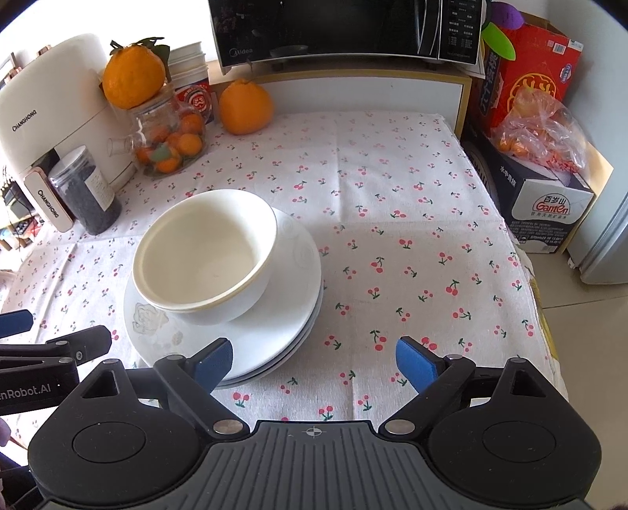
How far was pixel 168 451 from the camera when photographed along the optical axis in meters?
0.044

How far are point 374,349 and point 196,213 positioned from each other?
190 millimetres

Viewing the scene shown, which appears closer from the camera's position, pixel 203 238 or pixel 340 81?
pixel 203 238

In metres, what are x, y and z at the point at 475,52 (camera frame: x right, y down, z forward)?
(0.280, -0.381, 0.346)

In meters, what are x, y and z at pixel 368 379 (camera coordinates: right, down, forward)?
(0.042, 0.085, 0.216)

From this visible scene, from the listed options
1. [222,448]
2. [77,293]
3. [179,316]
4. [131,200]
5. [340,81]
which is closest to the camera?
[222,448]

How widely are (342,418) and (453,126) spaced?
0.600m

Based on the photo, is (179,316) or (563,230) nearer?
(179,316)

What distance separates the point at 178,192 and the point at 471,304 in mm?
392

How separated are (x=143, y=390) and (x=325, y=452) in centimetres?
5.9

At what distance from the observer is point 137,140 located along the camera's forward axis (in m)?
0.358

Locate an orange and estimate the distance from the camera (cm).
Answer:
(245, 105), 41.4 cm

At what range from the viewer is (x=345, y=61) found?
46.6 cm

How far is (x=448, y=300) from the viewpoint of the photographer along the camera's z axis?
0.825ft

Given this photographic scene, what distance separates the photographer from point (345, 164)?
0.384 metres

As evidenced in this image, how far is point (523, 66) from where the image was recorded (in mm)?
406

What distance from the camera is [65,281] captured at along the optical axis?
30.5cm

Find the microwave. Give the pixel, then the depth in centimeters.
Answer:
(345,28), 35.0 centimeters

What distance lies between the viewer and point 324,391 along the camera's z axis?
21.3 centimetres
